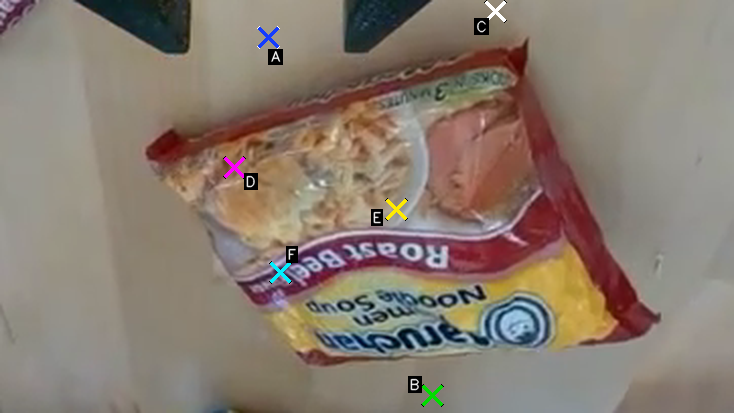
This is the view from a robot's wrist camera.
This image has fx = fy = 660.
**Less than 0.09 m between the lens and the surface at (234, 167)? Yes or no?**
No.

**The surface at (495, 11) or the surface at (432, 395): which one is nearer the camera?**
surface at (495, 11)

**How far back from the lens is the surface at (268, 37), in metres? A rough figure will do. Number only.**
0.21

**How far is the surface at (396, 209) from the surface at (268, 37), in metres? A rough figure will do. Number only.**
0.07

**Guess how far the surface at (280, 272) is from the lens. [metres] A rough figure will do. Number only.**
0.23

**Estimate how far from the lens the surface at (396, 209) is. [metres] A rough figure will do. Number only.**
0.20

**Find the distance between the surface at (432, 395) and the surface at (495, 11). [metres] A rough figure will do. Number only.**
0.20

